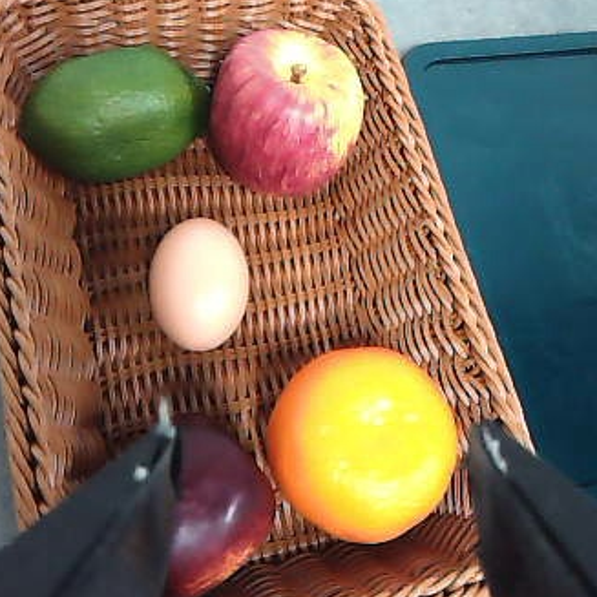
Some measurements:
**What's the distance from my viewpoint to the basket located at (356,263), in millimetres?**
About 413 millimetres.

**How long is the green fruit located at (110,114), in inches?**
Best guess, 3.3 inches.

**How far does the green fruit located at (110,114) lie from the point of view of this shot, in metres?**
Roughly 0.355 metres from the viewpoint.

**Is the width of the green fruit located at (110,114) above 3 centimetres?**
Yes

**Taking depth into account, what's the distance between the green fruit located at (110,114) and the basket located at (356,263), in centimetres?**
Close to 13.8 centimetres.

